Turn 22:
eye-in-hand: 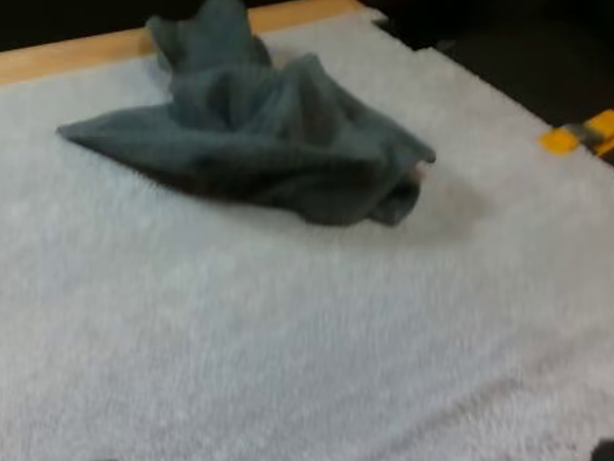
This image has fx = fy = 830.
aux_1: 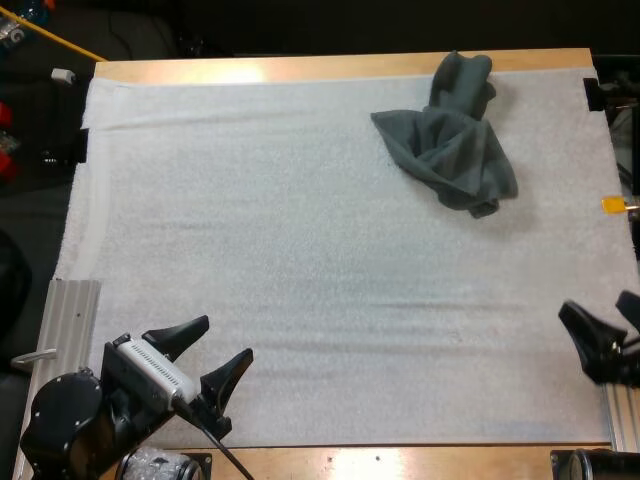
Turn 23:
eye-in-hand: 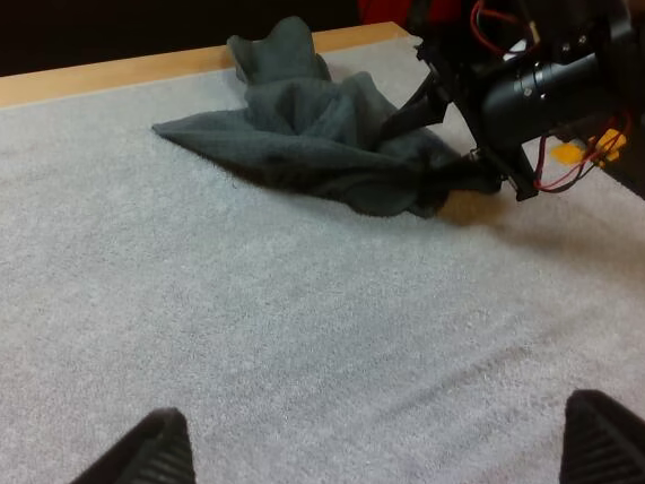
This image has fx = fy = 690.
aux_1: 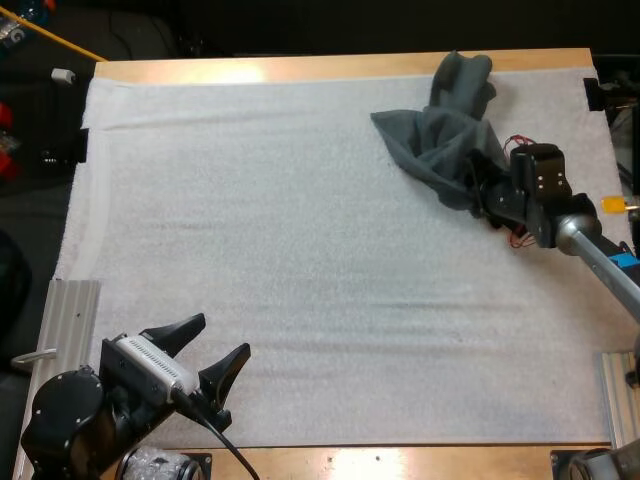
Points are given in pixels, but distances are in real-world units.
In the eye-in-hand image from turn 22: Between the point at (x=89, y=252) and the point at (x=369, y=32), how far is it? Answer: approx 385 mm
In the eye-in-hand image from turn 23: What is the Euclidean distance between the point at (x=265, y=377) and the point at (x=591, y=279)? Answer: Roughly 272 mm in a straight line.
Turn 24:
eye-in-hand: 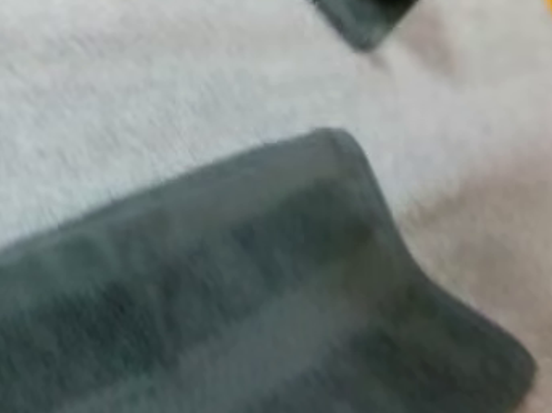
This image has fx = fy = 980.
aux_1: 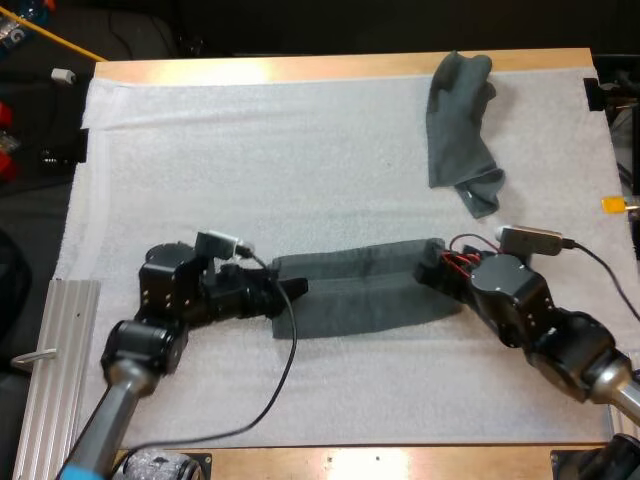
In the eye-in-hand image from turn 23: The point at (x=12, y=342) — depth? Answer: Maybe 369 mm.
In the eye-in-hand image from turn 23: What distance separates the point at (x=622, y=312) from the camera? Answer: Roughly 488 mm.
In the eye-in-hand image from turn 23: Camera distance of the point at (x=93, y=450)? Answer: It's roughly 335 mm from the lens.
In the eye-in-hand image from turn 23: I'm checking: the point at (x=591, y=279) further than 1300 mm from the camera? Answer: No
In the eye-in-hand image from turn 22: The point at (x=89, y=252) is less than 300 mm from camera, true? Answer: No
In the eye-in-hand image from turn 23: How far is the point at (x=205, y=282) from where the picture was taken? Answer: I'd estimate 425 mm.
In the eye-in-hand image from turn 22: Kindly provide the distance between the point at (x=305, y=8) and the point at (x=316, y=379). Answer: It comes to 429 mm.
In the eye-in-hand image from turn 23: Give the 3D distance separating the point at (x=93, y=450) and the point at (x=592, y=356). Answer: Around 311 mm.
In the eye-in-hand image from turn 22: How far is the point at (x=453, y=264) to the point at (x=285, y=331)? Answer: Somewhere around 129 mm.
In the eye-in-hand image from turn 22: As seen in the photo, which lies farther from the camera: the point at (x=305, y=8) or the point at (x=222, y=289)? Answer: Farther: the point at (x=305, y=8)
